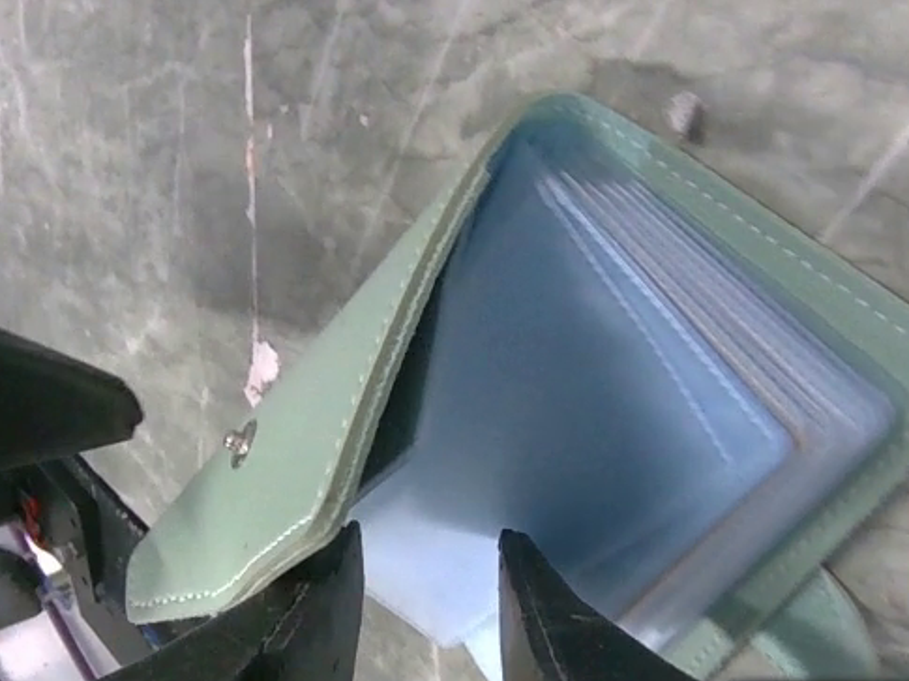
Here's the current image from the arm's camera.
Which way the wallet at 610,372 moves to reach the green cover at 257,513, left or right in the image: left.
The green cover at 257,513 is the target; the vertical direction the wallet needs to travel in the image is down.
